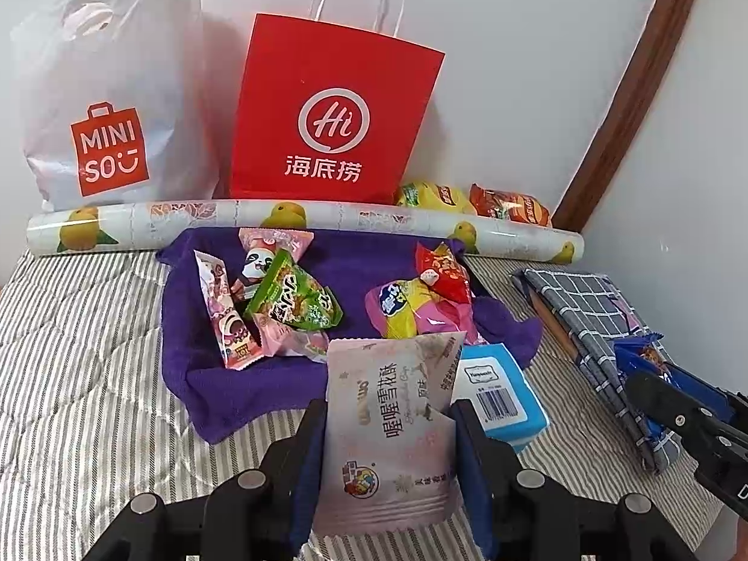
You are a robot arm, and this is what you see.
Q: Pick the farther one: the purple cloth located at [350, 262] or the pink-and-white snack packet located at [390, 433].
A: The purple cloth is further away.
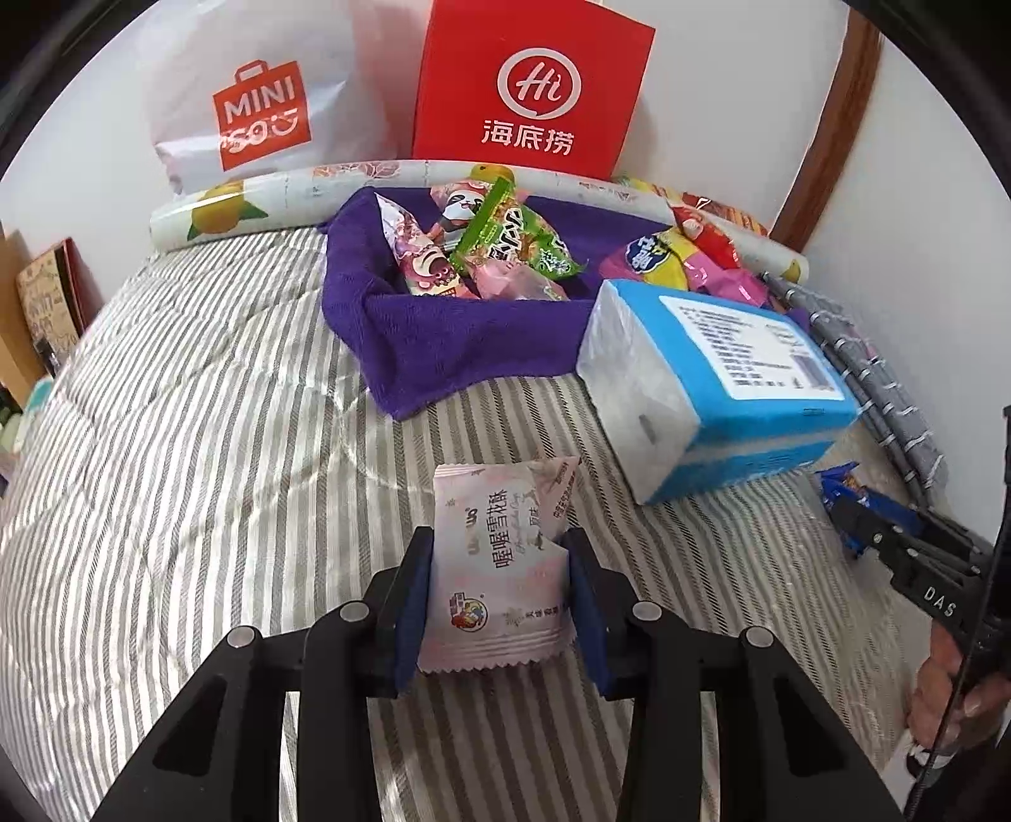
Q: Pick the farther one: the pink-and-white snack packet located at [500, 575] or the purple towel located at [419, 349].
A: The purple towel is further away.
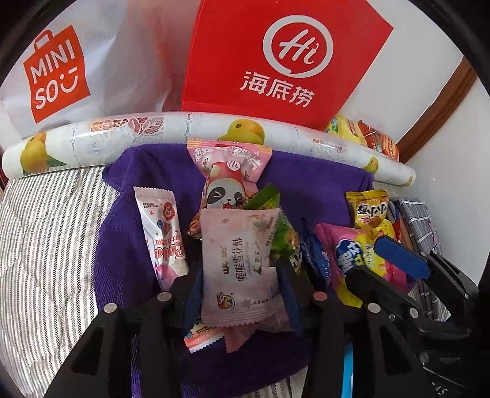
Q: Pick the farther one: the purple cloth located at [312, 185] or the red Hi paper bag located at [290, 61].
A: The purple cloth is further away.
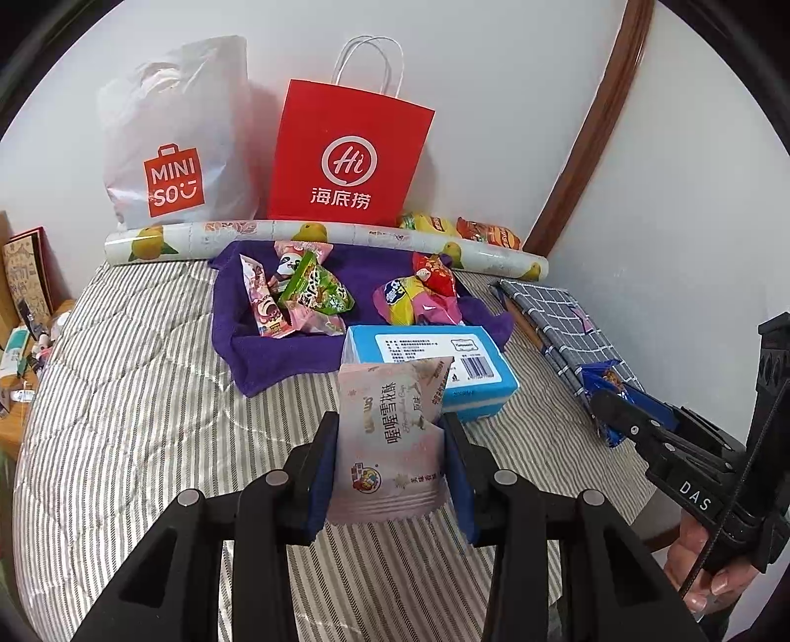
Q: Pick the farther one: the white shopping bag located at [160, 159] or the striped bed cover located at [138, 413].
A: The white shopping bag is further away.
